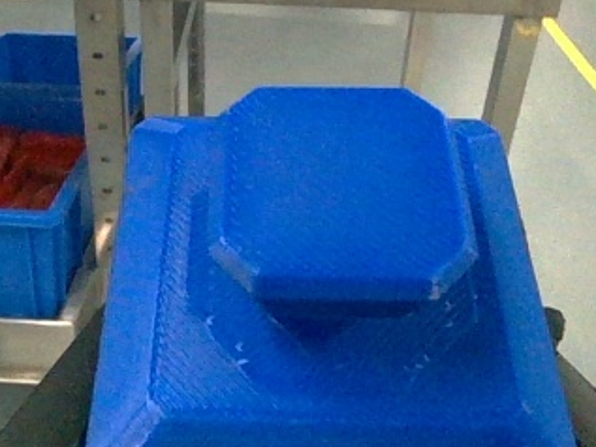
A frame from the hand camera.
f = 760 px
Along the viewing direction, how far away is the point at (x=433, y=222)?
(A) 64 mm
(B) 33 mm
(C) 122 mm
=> A
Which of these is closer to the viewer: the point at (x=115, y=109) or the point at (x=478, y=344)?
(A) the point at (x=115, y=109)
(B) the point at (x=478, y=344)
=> B
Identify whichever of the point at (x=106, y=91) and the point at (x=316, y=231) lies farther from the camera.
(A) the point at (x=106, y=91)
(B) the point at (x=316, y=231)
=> A
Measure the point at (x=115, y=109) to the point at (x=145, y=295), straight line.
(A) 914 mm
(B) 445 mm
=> A
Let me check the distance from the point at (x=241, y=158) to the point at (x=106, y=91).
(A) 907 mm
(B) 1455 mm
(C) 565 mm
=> A
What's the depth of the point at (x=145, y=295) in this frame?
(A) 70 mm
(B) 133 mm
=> A
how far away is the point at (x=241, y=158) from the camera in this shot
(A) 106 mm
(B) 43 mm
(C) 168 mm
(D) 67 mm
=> D
